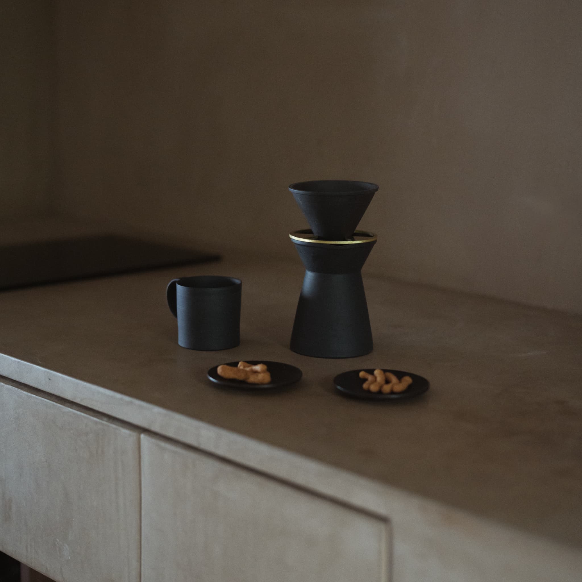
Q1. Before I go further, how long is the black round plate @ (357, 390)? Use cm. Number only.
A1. 11.4

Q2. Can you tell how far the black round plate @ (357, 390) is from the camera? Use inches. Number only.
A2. 54.2

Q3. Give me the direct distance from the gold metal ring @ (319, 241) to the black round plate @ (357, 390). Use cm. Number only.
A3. 21.6

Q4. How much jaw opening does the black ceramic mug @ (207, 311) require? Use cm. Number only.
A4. 10.0

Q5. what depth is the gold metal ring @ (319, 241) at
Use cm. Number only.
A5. 148.5

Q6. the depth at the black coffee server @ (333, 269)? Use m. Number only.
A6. 1.502

